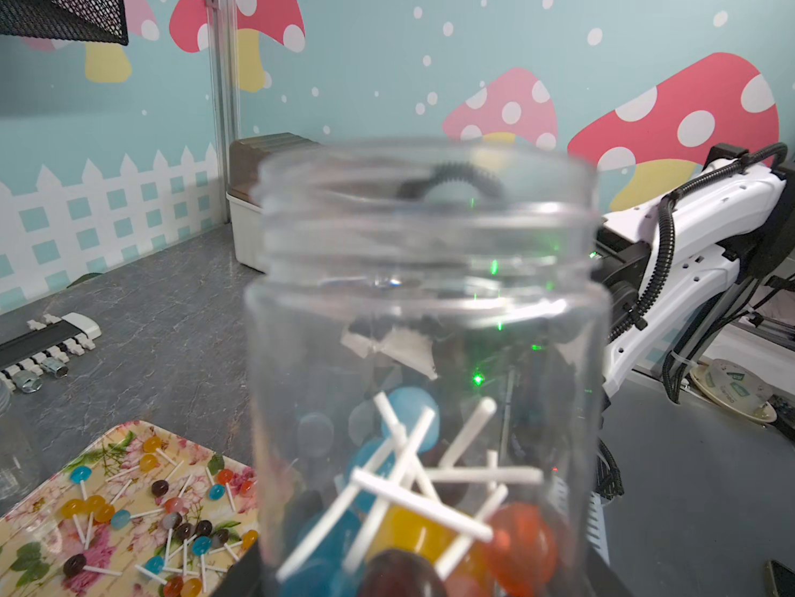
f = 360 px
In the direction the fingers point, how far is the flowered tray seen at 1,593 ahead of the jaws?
Approx. 9.2 centimeters.

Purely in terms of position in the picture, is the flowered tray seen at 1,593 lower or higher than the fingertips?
Lower.

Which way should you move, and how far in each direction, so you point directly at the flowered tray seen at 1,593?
31.6 centimeters to the left and 21.7 centimeters down.

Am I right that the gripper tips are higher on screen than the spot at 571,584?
Yes.

